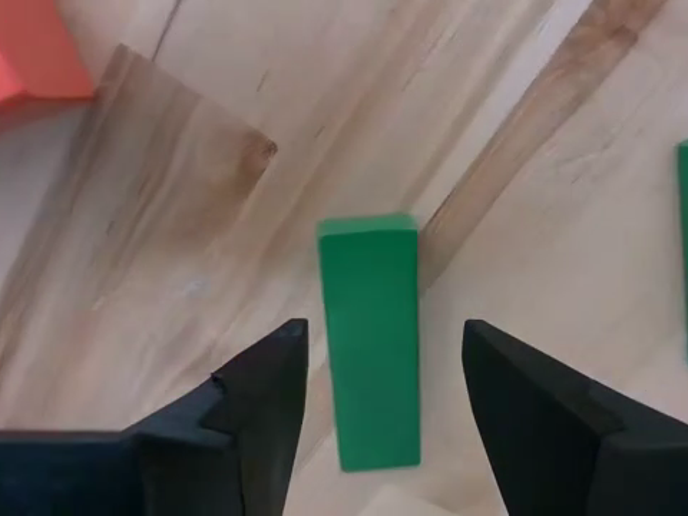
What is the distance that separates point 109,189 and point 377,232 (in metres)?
0.071

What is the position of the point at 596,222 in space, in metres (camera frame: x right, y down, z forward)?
(0.074, -0.010, 0.133)

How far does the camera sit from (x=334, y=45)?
0.372 ft

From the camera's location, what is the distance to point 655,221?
134mm

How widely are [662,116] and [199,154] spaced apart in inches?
4.89

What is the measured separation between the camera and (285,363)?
0.265 feet

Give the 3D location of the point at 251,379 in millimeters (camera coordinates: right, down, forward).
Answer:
(-15, 19, 74)

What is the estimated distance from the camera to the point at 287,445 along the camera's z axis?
0.084m

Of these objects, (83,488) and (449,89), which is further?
(449,89)

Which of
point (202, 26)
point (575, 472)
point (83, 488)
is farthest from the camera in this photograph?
point (202, 26)

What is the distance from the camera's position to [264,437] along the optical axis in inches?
2.65

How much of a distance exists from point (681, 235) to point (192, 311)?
0.482ft

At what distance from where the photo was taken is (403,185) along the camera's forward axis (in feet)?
0.415

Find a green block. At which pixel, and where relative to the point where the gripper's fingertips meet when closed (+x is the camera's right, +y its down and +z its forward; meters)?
(370, 337), offset (-0.005, 0.001, 0.013)

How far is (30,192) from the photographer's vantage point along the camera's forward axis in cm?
12.2

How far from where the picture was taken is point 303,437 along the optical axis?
15.4 centimetres

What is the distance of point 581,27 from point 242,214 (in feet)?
0.324
